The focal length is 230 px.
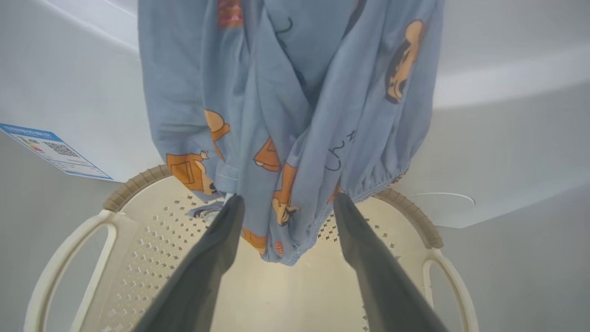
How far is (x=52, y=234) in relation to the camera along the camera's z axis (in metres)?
0.252

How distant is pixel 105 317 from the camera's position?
0.165 m

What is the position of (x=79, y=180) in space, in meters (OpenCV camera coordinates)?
(-0.290, 0.028, 0.289)

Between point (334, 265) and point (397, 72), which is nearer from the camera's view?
point (397, 72)

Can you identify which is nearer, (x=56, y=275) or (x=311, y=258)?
(x=56, y=275)

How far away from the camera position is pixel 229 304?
0.783 ft

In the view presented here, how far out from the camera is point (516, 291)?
265 mm

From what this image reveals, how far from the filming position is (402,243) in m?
0.189

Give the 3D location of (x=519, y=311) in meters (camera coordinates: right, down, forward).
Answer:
(0.269, 0.184, 0.253)

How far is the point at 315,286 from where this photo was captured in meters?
0.243

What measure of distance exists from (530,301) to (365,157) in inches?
13.44

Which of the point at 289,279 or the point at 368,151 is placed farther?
the point at 289,279

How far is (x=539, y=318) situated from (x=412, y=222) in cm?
25.9

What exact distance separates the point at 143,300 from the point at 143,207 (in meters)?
0.089

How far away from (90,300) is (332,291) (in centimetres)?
21.1

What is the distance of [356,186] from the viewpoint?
0.129 meters

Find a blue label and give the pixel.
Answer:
[55,150]

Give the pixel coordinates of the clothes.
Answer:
(286, 115)

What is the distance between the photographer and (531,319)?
249 millimetres
